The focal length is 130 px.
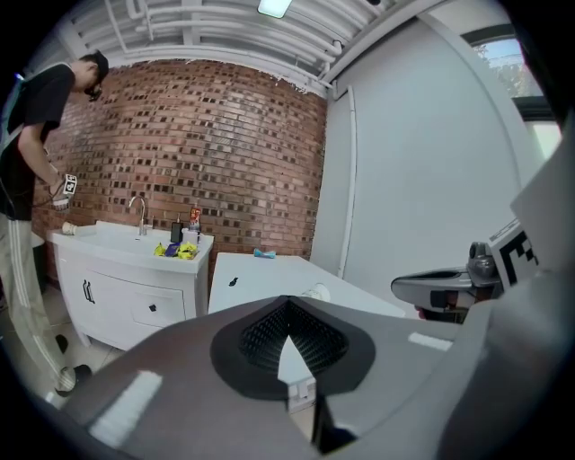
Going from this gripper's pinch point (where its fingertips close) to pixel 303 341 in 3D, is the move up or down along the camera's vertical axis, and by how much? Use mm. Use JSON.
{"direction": "down", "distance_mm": 31}

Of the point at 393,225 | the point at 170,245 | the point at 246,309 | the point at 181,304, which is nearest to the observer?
the point at 246,309

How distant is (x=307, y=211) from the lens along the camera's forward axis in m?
1.19

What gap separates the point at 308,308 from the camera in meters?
0.09

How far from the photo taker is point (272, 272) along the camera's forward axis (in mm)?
632

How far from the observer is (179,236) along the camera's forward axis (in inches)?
28.47

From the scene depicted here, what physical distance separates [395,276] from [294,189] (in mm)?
944

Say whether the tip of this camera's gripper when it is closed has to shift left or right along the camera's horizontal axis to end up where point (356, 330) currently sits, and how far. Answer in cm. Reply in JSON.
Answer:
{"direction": "right", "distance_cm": 2.9}

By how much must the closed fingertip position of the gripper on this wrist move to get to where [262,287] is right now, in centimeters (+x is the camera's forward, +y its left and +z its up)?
(35.9, 9.6, -15.8)

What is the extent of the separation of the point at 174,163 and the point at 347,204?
4.163 ft

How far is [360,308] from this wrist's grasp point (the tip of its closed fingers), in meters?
0.42

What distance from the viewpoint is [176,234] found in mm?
714

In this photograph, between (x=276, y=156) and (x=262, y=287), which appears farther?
(x=276, y=156)

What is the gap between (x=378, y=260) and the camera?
0.66 meters

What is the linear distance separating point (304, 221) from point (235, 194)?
610 mm

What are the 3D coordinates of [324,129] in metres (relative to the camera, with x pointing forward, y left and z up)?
(1.187, -0.391, 1.031)

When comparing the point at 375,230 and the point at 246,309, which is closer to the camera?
the point at 246,309

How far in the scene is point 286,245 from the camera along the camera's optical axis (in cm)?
114.1

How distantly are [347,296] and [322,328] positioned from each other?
0.49 m

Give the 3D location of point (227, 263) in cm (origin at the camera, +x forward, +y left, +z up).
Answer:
(64.2, 29.9, -17.4)

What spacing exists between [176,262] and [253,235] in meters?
0.63

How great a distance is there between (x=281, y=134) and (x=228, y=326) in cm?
130.0

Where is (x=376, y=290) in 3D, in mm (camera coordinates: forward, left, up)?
(634, -500, -342)

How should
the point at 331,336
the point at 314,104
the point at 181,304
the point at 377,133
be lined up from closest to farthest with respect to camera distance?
the point at 331,336, the point at 181,304, the point at 377,133, the point at 314,104

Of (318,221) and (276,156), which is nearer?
(276,156)

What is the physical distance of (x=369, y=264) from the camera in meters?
0.71

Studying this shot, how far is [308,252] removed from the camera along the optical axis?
4.063ft
